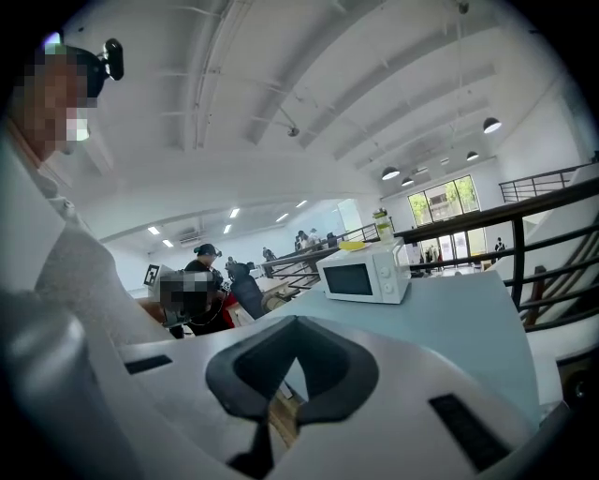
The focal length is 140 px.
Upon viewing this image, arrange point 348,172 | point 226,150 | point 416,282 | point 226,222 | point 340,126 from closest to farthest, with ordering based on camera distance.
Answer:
point 416,282, point 226,150, point 340,126, point 348,172, point 226,222

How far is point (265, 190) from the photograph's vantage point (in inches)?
109.01

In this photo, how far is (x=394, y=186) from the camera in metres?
5.55

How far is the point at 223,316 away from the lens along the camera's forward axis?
129.3cm

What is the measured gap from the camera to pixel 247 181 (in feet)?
8.46

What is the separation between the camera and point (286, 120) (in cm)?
228.9

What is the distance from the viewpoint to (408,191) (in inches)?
210.84

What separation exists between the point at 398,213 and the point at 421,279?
683.5cm

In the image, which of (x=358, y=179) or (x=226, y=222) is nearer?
(x=358, y=179)

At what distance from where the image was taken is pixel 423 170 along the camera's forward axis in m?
4.26

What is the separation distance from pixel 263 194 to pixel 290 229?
145.98 inches

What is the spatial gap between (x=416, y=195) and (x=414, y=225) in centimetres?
140.6

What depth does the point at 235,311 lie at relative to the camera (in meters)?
1.34

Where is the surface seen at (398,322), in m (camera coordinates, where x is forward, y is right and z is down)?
(0.409, 0.353, 0.283)

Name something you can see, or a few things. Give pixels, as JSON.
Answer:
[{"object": "plate", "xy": [365, 247]}]

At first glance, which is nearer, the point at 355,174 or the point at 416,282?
the point at 416,282

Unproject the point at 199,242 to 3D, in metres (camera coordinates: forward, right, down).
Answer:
(5.745, -4.600, -0.081)

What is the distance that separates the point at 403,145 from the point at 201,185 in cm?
578.6
